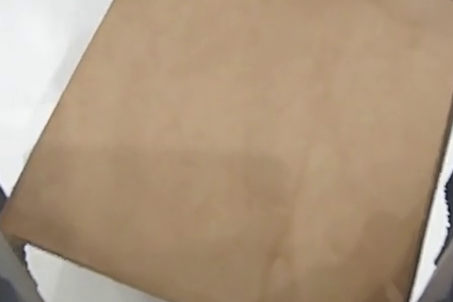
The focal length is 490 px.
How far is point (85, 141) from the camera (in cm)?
9.5
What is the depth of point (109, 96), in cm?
9.9
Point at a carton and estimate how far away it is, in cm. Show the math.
Pixel: (260, 149)
Opposite edges: (76, 69), (433, 192)
Size in pixels = √((433 - 76)² + (192 - 69)²) = 378 px
Physical size ≈ 8.0 cm
Depth = focal length · physical size / size in pixels = 490 · 8.0 / 378 = 10.4 cm
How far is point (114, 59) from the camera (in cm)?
10.3
